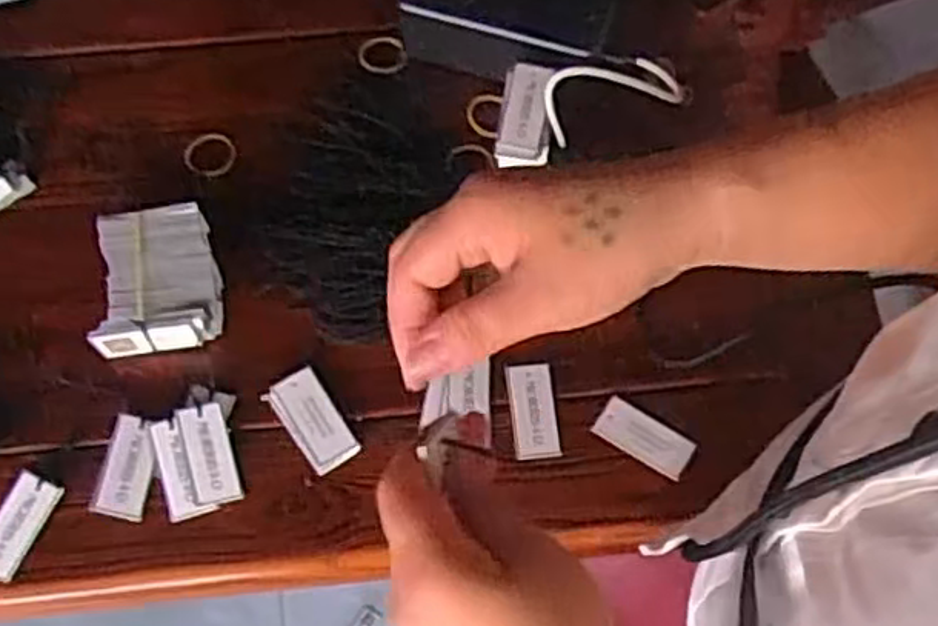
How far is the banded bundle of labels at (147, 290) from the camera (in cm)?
57.3
